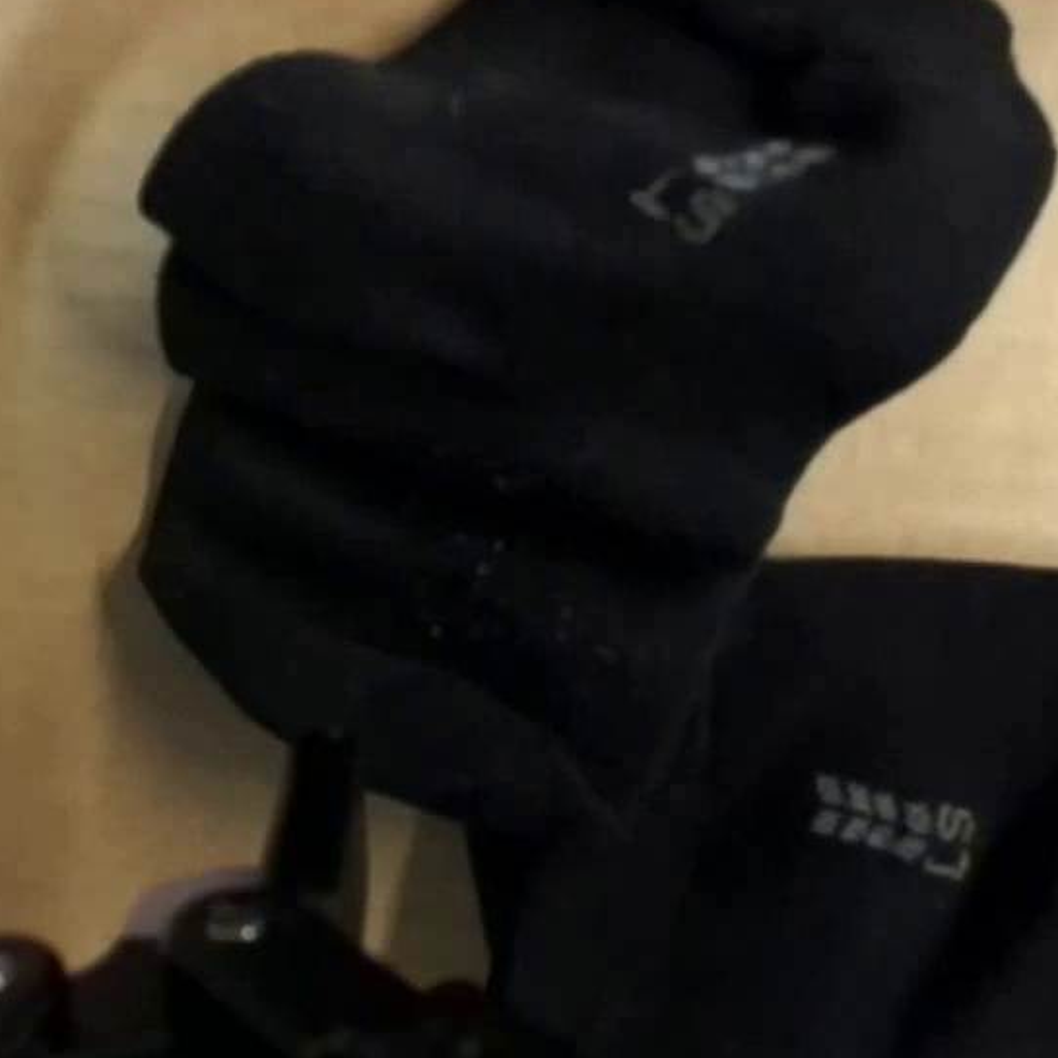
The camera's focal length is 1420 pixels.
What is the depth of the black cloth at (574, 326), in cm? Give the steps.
True span ≈ 8.2 cm
Opposite edges: (223, 82), (795, 480)
Span in pixels = √((795 - 223)² + (480 - 82)²) = 697 px
Depth = focal length × true span / span in pixels = 1420 × 8.2 / 697 = 16.7 cm
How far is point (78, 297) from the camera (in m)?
0.20
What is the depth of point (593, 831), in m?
0.19
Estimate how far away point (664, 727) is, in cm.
18.6
